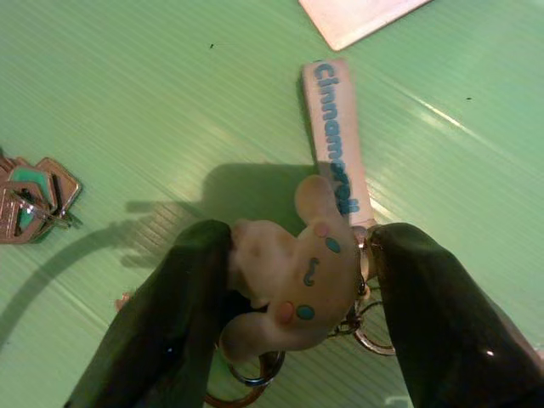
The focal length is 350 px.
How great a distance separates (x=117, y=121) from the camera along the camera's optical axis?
12.9 cm

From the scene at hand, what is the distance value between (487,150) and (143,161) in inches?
4.79

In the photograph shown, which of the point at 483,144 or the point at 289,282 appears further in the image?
the point at 483,144

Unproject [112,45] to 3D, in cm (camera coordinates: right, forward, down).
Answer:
(-6.4, 13.4, -6.3)

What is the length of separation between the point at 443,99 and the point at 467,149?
2.0cm

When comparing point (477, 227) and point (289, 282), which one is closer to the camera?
point (289, 282)

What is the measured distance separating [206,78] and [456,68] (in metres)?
0.090

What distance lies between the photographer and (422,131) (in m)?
0.121

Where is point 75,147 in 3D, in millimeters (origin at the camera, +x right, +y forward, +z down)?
(-75, 128, -22)

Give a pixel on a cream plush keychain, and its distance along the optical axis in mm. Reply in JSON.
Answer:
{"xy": [297, 288], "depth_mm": 83}

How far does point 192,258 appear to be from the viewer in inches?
3.02

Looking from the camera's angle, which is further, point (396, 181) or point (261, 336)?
point (396, 181)

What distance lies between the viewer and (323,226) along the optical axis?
0.290ft

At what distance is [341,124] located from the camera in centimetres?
11.2

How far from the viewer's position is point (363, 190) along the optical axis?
0.110 m

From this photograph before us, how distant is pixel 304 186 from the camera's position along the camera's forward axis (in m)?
0.099

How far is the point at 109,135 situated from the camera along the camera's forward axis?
0.421 ft

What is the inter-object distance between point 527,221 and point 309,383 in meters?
0.090
